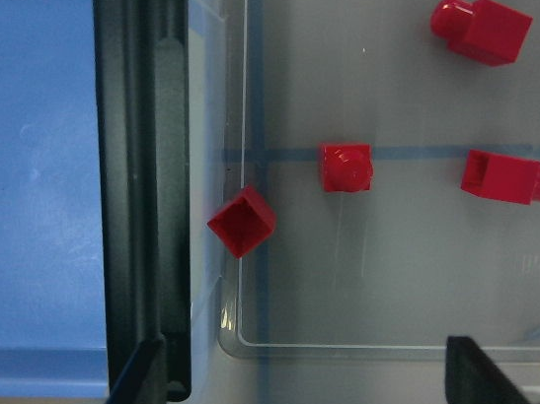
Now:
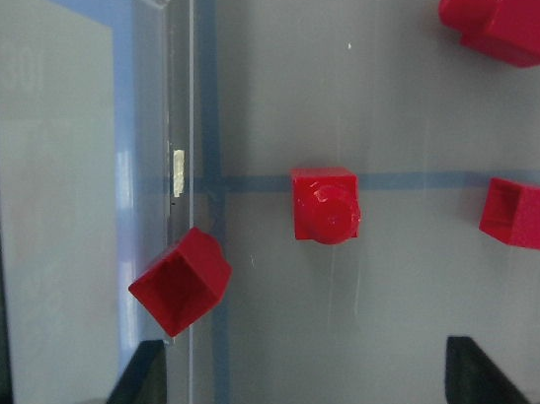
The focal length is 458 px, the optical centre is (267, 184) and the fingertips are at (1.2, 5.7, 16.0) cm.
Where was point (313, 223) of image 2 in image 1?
[339, 177]
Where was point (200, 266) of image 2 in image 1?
[257, 208]
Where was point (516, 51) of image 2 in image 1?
[487, 54]
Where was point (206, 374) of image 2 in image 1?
[251, 302]
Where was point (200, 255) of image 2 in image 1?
[256, 202]
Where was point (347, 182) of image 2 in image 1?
[362, 149]
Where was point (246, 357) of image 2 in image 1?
[281, 289]
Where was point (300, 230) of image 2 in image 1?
[328, 184]
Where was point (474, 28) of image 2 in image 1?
[456, 37]
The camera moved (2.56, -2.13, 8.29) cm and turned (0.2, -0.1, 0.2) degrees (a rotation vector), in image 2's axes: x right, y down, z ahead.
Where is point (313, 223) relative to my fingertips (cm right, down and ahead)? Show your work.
In image 1: (339, 177)
Lens distortion: small
With the camera's turn undone = (339, 177) rotated by (-0.2, 0.1, -0.2) degrees = (340, 178)
Shift in y = 178 - 223 = -45 px
Pixels from centre = 178 - 184 = -6 px
Depth = (focal length * move down - pixels from centre * move ahead) / shift = (458 * (-2.13) - (-6) * 8.29) / (-45) = (-975.54 - (-49.74)) / (-45) = -925.8 / (-45) = 20.6 cm
Right of the camera = (x - centre x) * depth / focal length = (313 - 267) * 20.6 / 458 = 2.1 cm
Down from the camera = (y - centre y) * depth / focal length = (223 - 184) * 20.6 / 458 = 1.8 cm
Offset = (right, down, depth) - fingertips = (2.1, 1.8, 20.6) - (1.2, 5.7, 16.0) = (0.9, -3.9, 4.6) cm
Between the fingers? no
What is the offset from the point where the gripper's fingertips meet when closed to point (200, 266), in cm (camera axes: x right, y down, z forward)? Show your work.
In image 1: (257, 208)
Lens distortion: small
With the camera's turn undone = (257, 208) rotated by (-0.2, 0.1, -0.2) degrees = (258, 210)
Shift in x = 258 - 200 = 58 px
Pixels from centre = 258 - 267 = -9 px
Depth = (focal length * move right - pixels from centre * move ahead) / shift = (458 * 2.56 - (-9) * 8.29) / 58 = (1172.48 - (-74.61)) / 58 = 1247.09 / 58 = 21.5 cm
Right of the camera = (x - centre x) * depth / focal length = (200 - 267) * 21.5 / 458 = -3.1 cm
Down from the camera = (y - centre y) * depth / focal length = (266 - 184) * 21.5 / 458 = 3.8 cm
Offset = (right, down, depth) - fingertips = (-3.1, 3.8, 21.5) - (1.2, 5.7, 16.0) = (-4.3, -1.9, 5.5) cm
Between the fingers? no
